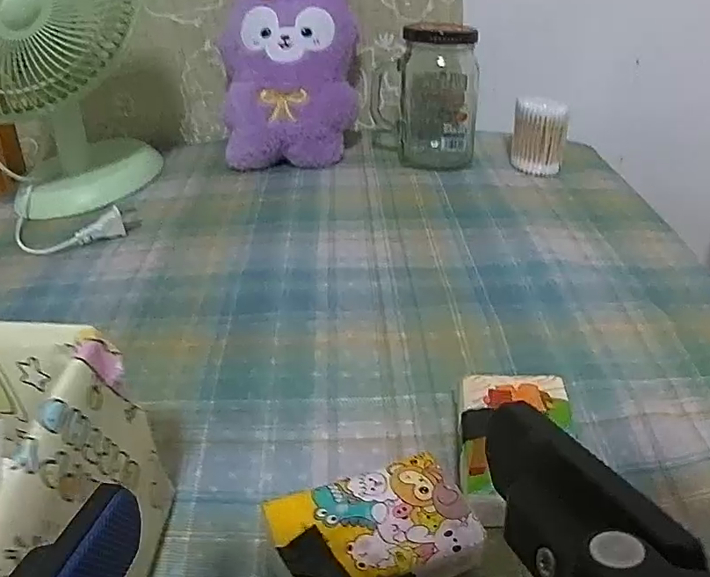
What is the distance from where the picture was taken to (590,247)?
40.2cm

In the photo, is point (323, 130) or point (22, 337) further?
point (323, 130)

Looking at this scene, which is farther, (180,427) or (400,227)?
(400,227)

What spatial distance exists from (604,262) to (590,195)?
5.01 inches

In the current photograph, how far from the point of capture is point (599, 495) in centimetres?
6.4

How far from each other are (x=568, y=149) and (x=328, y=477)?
0.513 metres

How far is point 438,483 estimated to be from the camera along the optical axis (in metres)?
0.199

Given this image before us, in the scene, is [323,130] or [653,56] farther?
[653,56]

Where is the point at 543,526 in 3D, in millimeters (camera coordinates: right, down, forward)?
(26, 32, 66)

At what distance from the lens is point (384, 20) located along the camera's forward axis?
0.548 metres

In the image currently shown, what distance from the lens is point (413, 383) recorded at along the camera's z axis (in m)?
0.282

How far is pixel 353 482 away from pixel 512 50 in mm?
539

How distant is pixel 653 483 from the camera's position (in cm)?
21.8

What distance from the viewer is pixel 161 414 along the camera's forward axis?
26.3 centimetres

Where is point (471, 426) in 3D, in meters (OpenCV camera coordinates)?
(0.051, 0.059, 0.226)

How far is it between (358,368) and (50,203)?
1.235ft

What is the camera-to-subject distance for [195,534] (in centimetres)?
20.6

